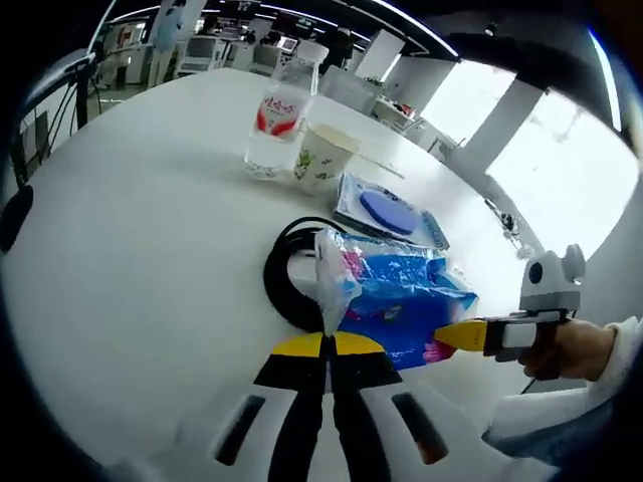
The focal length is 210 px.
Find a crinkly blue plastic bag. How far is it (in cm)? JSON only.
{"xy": [389, 291], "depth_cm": 13.4}
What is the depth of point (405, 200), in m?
0.419
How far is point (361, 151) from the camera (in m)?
0.494
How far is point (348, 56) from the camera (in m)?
1.844
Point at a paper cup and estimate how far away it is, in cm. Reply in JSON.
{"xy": [327, 151], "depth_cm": 22.6}
